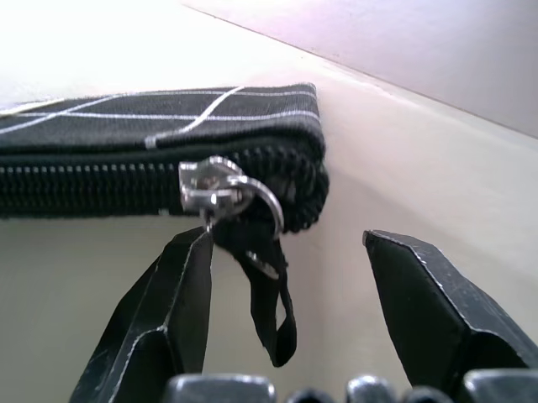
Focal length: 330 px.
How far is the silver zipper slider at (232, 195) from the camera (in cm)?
8.2
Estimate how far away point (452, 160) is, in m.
0.137
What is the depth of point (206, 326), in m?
0.085
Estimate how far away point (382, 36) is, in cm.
17.5
